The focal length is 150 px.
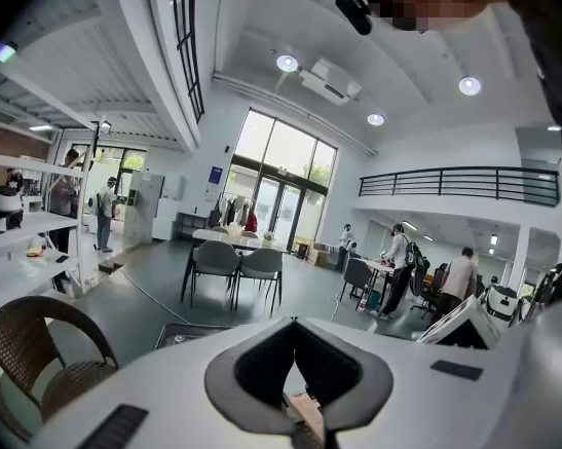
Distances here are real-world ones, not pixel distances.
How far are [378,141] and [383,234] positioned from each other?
12.328 feet

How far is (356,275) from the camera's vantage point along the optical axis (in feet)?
6.769

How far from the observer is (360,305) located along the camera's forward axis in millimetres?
2066

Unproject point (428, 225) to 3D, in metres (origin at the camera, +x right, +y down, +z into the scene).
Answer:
(4.721, -0.090, 3.791)

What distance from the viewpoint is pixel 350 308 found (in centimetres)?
208.4

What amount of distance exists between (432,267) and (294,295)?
528.5 centimetres

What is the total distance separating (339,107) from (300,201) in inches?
143.04

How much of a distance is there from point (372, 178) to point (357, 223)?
5.855 feet

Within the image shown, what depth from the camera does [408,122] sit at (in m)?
3.790

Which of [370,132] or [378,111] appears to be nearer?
[378,111]

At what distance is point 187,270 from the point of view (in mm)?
1483

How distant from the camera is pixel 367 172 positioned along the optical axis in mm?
5314

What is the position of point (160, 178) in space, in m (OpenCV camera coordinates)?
(-2.990, -1.205, 3.374)

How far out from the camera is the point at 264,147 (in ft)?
15.237

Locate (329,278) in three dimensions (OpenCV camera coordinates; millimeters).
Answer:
(1142, 1288, 3433)

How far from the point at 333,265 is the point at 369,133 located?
5.272 meters

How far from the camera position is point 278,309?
1.778 metres

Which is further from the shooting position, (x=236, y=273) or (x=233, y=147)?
(x=233, y=147)

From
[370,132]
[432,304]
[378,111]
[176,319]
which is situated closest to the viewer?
[176,319]

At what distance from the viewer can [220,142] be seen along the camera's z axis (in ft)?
13.467

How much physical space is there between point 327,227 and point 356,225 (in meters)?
1.320

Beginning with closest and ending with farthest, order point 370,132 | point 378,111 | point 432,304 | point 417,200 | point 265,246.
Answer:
1. point 265,246
2. point 432,304
3. point 417,200
4. point 378,111
5. point 370,132

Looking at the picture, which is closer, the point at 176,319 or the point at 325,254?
the point at 176,319
